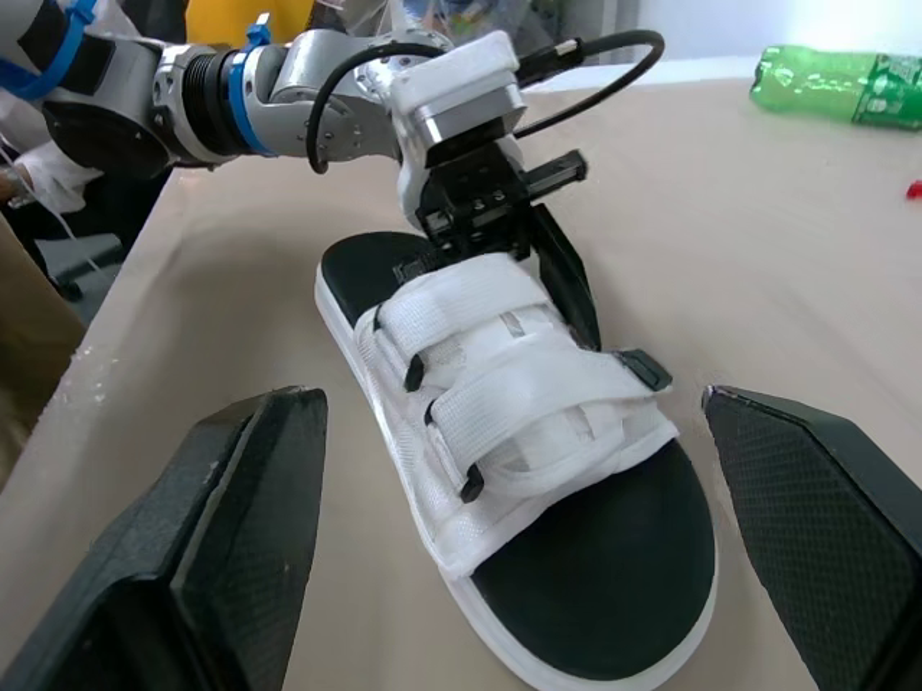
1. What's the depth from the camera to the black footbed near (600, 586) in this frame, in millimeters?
169 millimeters
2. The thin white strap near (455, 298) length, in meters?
0.05 meters
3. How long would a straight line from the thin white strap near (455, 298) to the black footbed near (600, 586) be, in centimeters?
10 centimeters
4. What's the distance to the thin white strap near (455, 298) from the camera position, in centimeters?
19 centimeters
